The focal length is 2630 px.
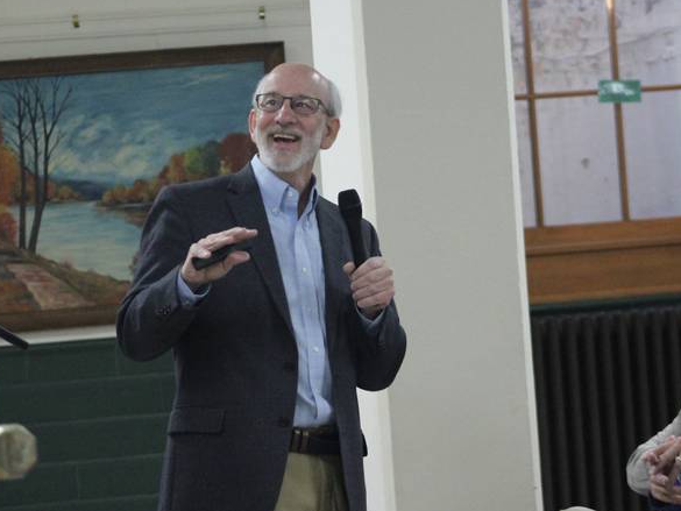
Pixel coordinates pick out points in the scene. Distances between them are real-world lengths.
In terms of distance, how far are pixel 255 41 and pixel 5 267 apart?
1.73m

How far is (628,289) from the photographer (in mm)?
11792

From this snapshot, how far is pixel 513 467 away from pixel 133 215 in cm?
538

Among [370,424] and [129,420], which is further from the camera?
[129,420]

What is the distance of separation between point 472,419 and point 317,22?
163 cm

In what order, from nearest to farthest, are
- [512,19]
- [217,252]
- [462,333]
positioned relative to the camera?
[217,252] → [462,333] → [512,19]

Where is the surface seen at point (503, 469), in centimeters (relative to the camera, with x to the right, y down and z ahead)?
(50, 65, 804)

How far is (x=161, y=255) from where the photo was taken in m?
4.78

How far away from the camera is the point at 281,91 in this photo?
5.03 m

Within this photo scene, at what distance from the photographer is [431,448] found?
7.98 metres

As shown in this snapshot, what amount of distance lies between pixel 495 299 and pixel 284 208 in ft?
9.93

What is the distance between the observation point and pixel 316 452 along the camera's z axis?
4727mm

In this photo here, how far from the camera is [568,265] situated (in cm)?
1182

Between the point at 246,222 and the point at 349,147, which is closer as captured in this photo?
the point at 246,222

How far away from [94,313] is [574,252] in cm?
261

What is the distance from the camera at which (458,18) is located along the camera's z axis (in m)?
7.98

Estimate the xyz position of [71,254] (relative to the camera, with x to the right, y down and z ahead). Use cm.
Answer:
(-133, -1, 1303)

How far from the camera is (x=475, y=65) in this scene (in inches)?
315

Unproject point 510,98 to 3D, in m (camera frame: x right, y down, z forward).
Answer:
(0.52, -0.48, 8.03)

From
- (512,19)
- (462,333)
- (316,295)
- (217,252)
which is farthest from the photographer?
(512,19)

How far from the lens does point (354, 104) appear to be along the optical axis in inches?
318

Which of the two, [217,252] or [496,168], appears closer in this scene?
[217,252]

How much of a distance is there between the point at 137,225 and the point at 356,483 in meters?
8.48
